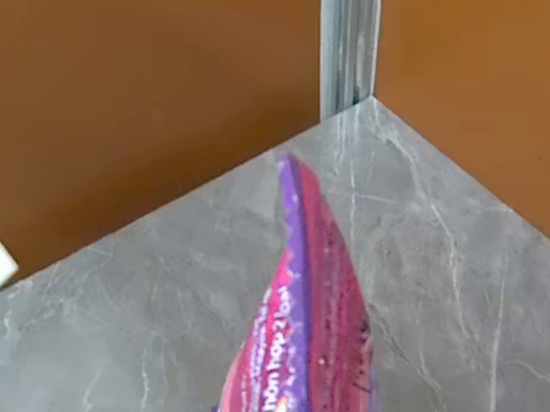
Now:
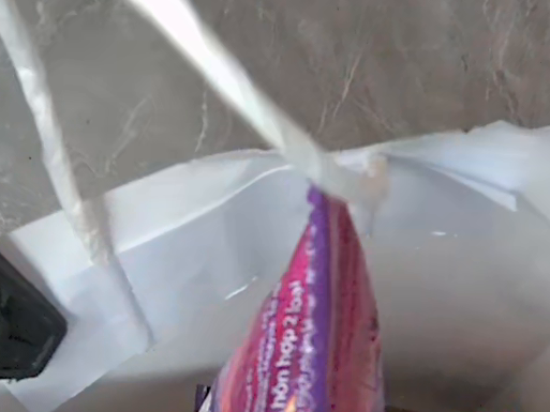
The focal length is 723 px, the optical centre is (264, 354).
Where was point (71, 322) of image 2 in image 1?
out of view
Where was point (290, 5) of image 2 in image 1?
[201, 285]
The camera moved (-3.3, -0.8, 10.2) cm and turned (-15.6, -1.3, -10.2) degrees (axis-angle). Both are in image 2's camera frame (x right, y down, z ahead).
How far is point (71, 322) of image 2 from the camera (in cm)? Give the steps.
Same point in image 1: out of view, so can't triangulate
Depth ~ 16.8 cm
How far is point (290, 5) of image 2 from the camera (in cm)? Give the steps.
Same point in image 1: (201, 285)
Lens distortion: small, but non-square pixels can throw off triangulation
Depth ~ 50.8 cm
